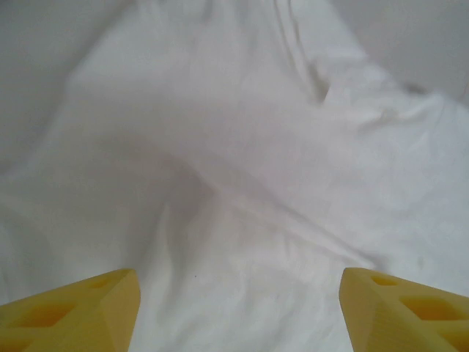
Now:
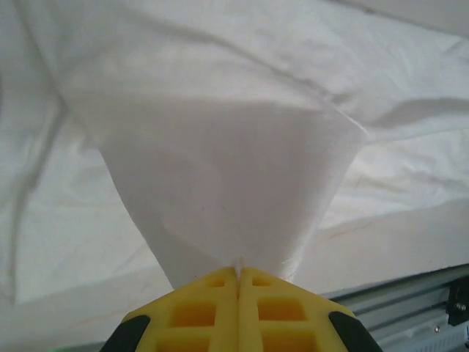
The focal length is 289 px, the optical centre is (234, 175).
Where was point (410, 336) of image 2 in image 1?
out of view
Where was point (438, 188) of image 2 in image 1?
out of view
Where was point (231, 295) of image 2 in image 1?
on the gripper
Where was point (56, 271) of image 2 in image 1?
out of view
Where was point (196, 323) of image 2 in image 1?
on the gripper
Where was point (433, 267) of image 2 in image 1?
out of view
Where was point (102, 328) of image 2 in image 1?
out of view
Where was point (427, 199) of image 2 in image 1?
out of view
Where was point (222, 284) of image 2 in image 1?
on the gripper
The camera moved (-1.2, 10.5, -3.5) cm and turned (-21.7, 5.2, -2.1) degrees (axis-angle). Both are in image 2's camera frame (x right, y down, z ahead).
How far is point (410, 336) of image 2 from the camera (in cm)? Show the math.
Match in image 1: out of view, so can't triangulate
Estimated depth ≈ 39.2 cm
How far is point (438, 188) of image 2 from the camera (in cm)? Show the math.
Match in image 1: out of view, so can't triangulate
Estimated depth ≈ 36.4 cm
